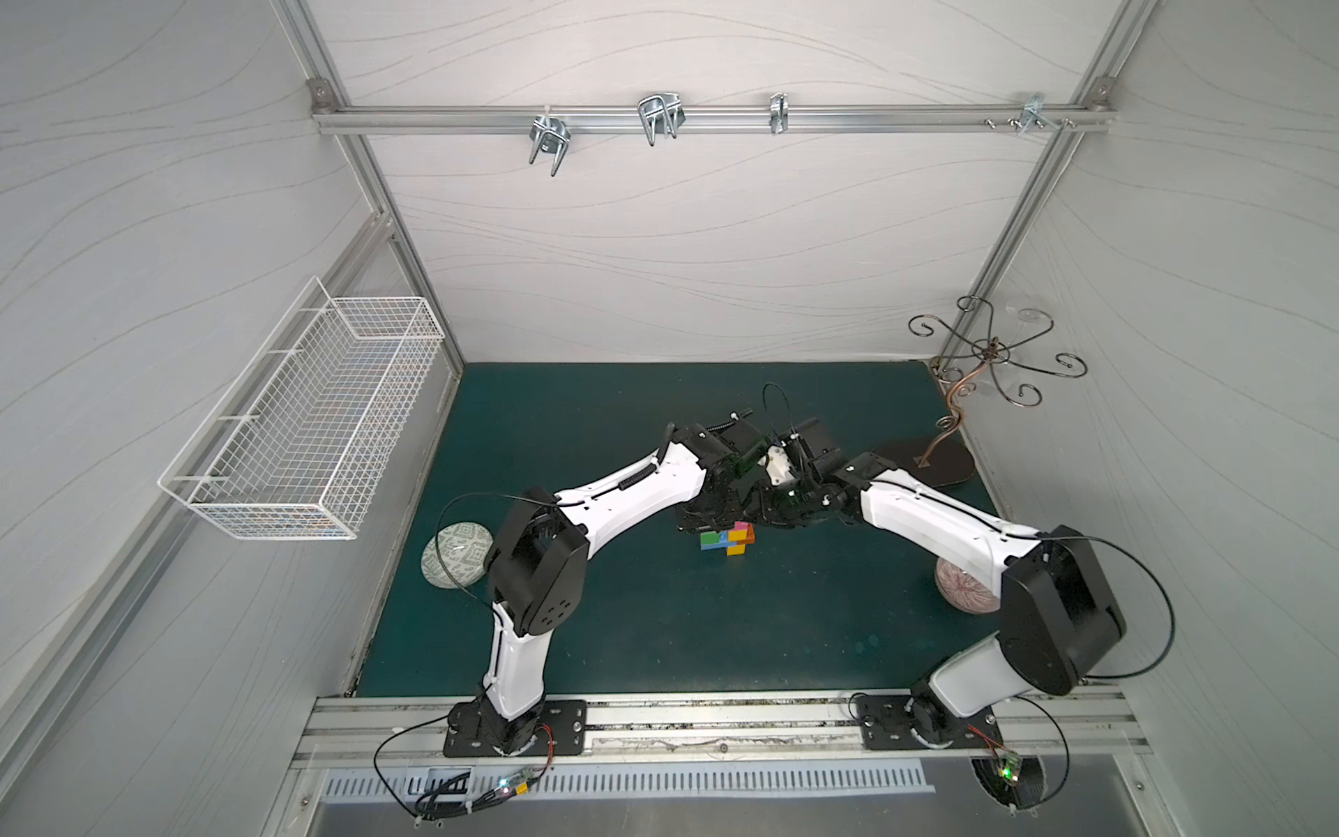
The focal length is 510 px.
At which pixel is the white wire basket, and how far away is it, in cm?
(302, 445), 69.5 cm
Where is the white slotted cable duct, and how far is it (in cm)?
(551, 779), 71.3 cm
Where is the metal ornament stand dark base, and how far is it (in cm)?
(927, 459), 102.9 cm
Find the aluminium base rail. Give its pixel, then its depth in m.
(1048, 725), 0.689 m
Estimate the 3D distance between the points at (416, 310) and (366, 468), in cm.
25.1
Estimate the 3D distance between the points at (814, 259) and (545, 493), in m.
0.79
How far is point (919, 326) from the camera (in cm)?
84.9
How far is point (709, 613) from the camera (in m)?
0.87
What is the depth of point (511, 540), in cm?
51.3
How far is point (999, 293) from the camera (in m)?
1.08
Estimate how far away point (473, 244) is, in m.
1.01
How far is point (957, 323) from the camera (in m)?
1.17
